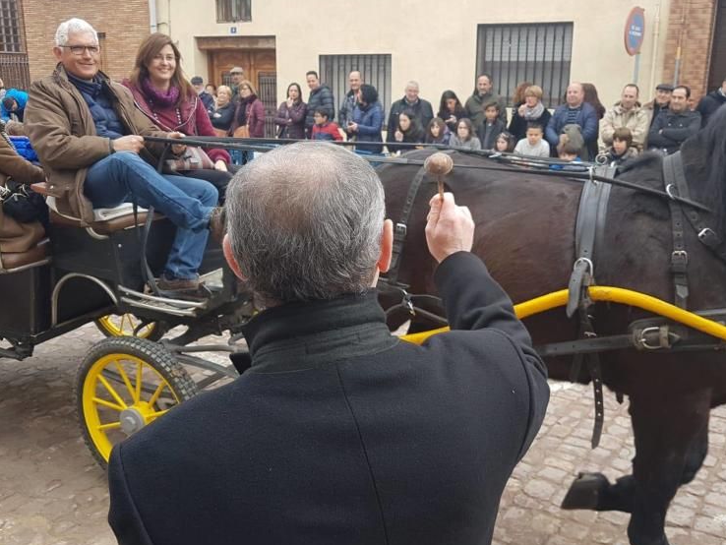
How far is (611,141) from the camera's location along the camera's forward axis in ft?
25.4

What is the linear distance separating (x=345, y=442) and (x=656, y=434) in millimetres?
2015

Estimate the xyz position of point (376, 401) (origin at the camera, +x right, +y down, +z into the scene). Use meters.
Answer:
(0.02, 0.20, 1.08)

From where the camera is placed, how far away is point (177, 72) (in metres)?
4.04

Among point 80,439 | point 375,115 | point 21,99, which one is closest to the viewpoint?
point 80,439

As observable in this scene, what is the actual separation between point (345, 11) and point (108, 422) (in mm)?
10731

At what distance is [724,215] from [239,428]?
2012mm

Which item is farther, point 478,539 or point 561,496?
point 561,496

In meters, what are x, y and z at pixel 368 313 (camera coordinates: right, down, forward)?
(0.01, 0.07, 1.16)

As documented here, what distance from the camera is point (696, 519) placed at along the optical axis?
10.9 feet

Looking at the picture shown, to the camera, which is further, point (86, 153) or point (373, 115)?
point (373, 115)

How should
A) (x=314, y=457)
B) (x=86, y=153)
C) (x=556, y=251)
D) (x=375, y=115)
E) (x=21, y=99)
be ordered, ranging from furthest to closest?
(x=375, y=115), (x=21, y=99), (x=86, y=153), (x=556, y=251), (x=314, y=457)

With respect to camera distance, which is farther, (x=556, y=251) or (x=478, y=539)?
(x=556, y=251)

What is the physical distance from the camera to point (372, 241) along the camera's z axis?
3.85ft

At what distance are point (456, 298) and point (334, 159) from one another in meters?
0.50

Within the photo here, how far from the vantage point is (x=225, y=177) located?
403 cm

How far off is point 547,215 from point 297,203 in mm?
1843

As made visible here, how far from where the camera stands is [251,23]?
1427cm

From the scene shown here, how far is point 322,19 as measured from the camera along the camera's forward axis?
13413 millimetres

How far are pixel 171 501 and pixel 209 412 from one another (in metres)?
0.14

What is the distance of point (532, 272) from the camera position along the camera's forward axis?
270 cm

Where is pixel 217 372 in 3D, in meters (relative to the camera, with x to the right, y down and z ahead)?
(-0.71, 0.49, 3.48)

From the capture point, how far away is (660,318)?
7.96ft
